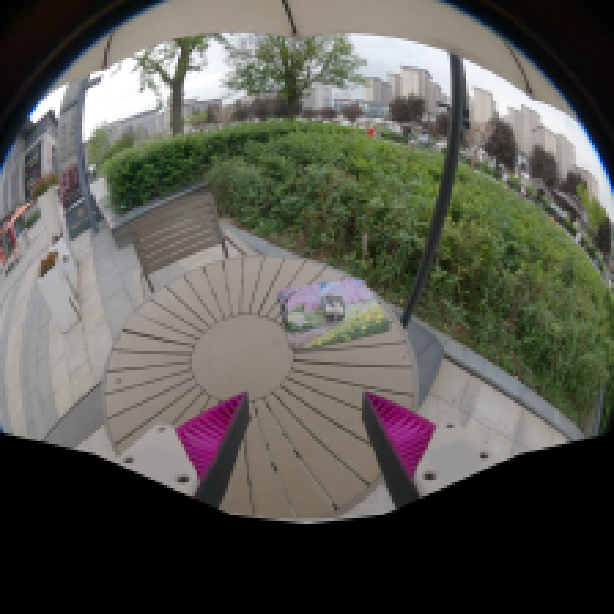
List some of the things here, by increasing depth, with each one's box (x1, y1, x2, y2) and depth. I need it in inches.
1. colorful floral placemat: [277, 277, 392, 348]; 25.0 in
2. brown slatted chair: [129, 186, 228, 293]; 41.1 in
3. green hedge: [101, 121, 351, 214]; 90.4 in

